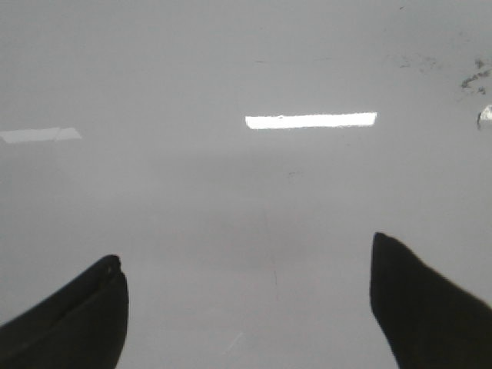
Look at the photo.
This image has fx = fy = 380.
Q: Along the approach direction, how far must the gripper still advance to reach the board at (246, 62)?
A: The board at (246, 62): 25 centimetres.
Q: Using the camera on my hand, how far up or down is the board at (246, 62) from where I point?
A: Just 5 centimetres up.
